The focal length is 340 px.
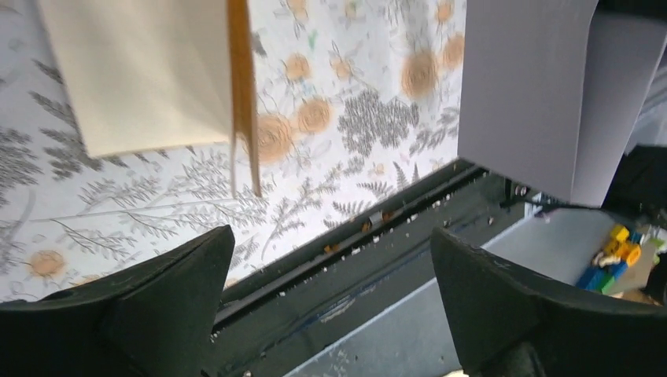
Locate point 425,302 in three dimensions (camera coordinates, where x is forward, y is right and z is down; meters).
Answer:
(0.466, 0.124, 0.153)

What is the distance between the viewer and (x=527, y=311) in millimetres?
72

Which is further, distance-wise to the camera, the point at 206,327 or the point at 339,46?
the point at 339,46

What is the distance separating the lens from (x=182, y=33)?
8.14 inches

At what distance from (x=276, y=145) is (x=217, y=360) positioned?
0.758 ft

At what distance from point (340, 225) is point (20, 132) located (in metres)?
0.24

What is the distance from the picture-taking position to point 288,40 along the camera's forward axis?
23.7 centimetres

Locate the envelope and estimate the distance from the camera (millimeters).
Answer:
[535, 94], 206 millimeters

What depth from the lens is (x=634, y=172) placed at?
359 millimetres

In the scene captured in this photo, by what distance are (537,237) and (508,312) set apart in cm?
53.9

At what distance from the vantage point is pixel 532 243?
21.27 inches

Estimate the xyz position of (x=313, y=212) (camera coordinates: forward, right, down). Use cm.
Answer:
(31.5, -2.0, 1.9)

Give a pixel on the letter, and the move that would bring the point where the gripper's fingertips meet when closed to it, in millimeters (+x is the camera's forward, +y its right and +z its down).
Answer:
[149,71], offset (58, -113, -94)

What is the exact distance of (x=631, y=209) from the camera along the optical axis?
0.35 meters

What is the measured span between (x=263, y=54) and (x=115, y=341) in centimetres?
20.8

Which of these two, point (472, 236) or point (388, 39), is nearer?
point (388, 39)

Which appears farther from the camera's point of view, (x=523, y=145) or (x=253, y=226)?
(x=253, y=226)

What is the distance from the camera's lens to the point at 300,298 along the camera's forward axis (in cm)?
35.6

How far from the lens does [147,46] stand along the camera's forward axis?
202 mm
